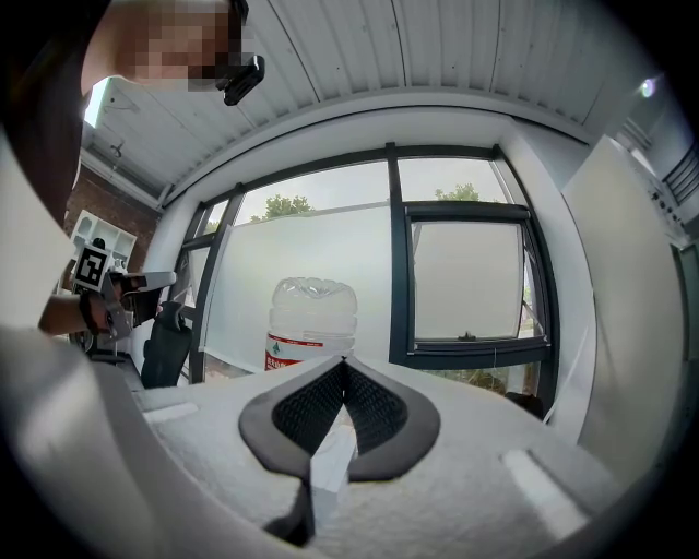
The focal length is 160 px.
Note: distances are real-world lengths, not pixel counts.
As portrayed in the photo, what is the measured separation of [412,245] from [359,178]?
0.77 meters

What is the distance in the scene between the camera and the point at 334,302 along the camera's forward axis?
38.2 cm

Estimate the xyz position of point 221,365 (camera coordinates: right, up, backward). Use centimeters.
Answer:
(-108.3, -77.7, -109.6)

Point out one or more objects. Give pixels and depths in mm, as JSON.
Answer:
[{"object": "bottle", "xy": [310, 322], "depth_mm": 352}]

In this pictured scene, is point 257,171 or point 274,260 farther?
point 257,171

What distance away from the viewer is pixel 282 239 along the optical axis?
1.21 metres

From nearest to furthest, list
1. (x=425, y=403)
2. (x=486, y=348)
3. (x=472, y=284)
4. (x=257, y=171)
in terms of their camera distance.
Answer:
(x=425, y=403) < (x=486, y=348) < (x=472, y=284) < (x=257, y=171)

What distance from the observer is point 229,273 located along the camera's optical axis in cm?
129.1

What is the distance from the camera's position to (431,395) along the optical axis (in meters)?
0.06

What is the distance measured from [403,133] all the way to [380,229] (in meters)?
0.83

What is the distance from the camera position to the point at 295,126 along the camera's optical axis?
106.0 cm

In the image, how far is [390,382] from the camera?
74 millimetres

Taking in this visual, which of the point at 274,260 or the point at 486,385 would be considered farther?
the point at 274,260

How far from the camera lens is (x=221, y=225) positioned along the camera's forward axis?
1417 mm

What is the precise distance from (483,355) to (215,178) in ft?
9.10

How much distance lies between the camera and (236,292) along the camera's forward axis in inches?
47.64

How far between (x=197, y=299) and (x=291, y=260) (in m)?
1.10

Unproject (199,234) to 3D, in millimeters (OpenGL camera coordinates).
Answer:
(-1920, 518, -1670)
